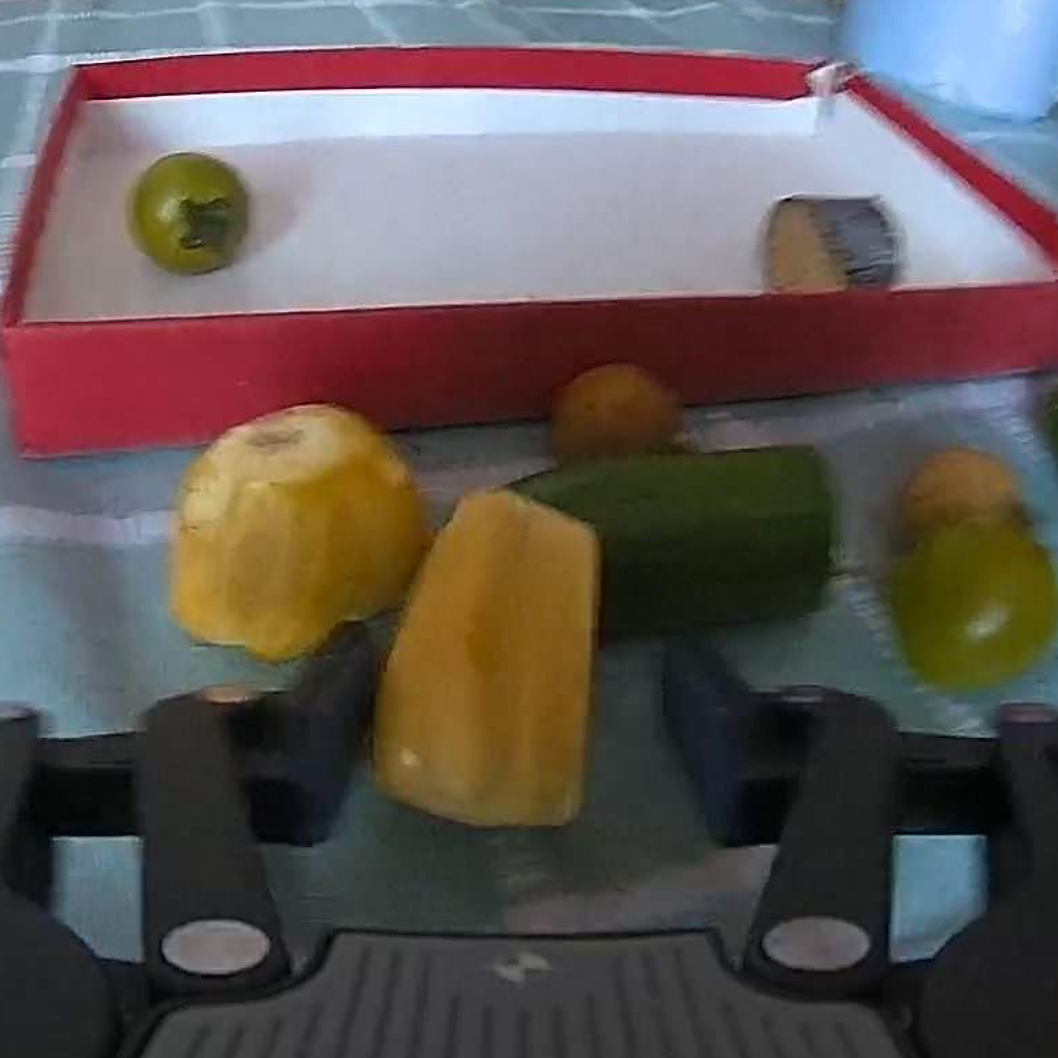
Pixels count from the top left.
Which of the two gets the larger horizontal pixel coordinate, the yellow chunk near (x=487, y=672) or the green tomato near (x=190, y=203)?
The yellow chunk.
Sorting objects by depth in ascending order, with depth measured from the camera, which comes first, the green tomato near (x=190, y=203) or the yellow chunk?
The yellow chunk.
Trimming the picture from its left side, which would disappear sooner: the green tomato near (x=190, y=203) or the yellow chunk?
The green tomato.
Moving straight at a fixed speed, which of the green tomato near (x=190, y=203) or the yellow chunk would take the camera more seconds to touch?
The green tomato.
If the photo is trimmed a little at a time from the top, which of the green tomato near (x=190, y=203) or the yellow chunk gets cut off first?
The green tomato.
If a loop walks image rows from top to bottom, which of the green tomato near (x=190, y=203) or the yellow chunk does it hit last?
The yellow chunk.
